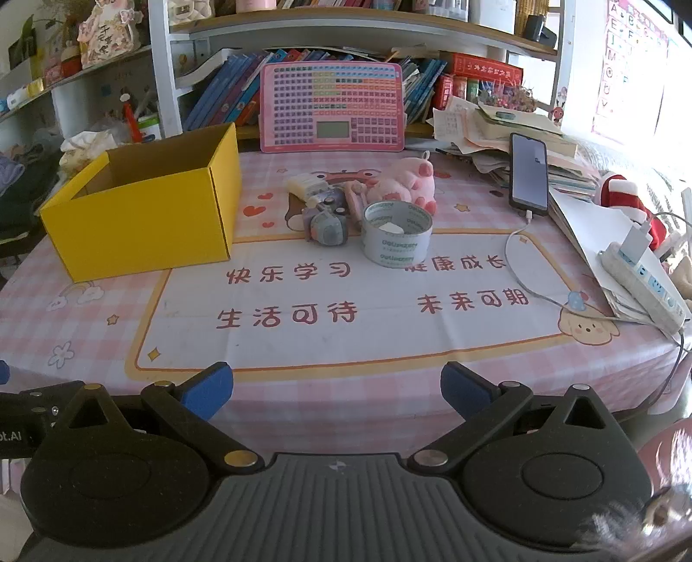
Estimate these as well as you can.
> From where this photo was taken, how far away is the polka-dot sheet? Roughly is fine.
No polka-dot sheet visible
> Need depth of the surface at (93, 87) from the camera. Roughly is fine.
69 cm
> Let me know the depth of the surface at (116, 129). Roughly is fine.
61 cm
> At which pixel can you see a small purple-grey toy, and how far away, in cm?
(327, 225), 37 cm
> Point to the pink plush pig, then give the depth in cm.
(407, 182), 41 cm
